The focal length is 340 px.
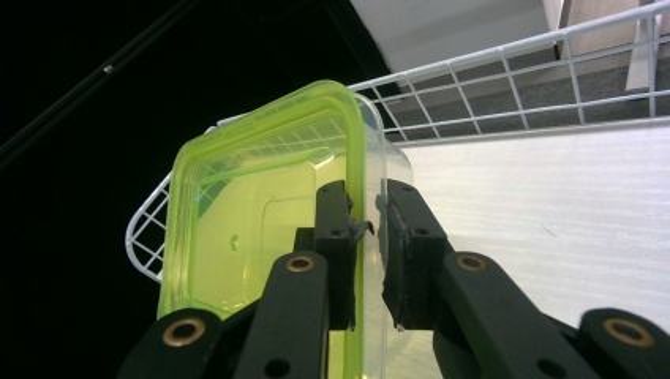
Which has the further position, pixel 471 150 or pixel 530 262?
pixel 471 150

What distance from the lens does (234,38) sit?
4.183ft

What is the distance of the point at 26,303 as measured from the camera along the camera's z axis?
35.46 inches

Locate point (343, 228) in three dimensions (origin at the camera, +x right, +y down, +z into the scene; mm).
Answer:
(2, 9, 82)

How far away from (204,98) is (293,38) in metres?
0.413

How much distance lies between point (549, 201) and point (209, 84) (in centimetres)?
125.3

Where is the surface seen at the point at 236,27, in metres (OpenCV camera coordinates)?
(-0.367, -0.605, 1.279)

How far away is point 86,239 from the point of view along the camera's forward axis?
982 millimetres

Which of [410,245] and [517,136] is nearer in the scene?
[410,245]

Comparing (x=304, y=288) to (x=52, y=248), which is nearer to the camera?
(x=304, y=288)

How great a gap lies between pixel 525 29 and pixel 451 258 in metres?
1.691

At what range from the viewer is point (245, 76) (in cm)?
131.9

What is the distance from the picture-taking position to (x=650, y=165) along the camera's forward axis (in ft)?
0.442

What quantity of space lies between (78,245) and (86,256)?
3.9 centimetres

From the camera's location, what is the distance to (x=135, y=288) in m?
1.080

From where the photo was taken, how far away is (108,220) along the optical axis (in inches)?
40.09

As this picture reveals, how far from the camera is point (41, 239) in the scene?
0.911 metres

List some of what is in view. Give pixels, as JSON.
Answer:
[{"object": "container", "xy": [255, 229]}, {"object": "basket wire", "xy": [508, 71]}]
